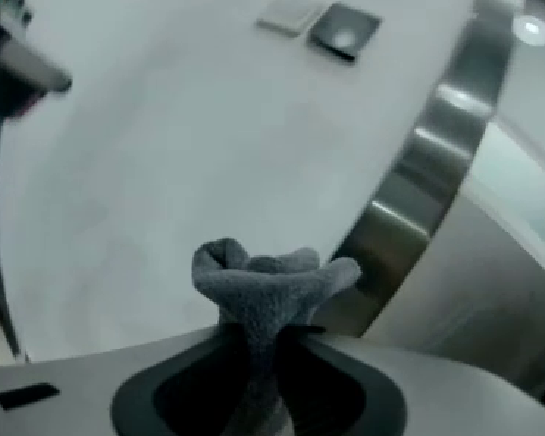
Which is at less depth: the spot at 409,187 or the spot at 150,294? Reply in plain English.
Looking at the spot at 409,187 and the spot at 150,294, what sits nearer the lens is the spot at 409,187.
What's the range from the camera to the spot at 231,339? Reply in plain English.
Seen from the camera, the spot at 231,339 lies at a depth of 0.09m.
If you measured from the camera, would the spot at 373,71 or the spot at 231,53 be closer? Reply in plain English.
Depth-wise, of the spot at 373,71 and the spot at 231,53, the nearer is the spot at 373,71.
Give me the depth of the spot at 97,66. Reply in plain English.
In camera coordinates, the spot at 97,66 has a depth of 0.41m.
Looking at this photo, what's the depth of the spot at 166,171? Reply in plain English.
The z-distance from the camera to the spot at 166,171 is 0.33m.
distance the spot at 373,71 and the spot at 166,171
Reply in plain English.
A straight line from the spot at 373,71 to the spot at 166,171 would be 0.34m long.
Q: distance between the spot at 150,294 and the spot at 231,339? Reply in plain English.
Measured point to point, the spot at 150,294 and the spot at 231,339 are 0.32m apart.
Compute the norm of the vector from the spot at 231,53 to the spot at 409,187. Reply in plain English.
The vector from the spot at 231,53 to the spot at 409,187 has a length of 0.33m.
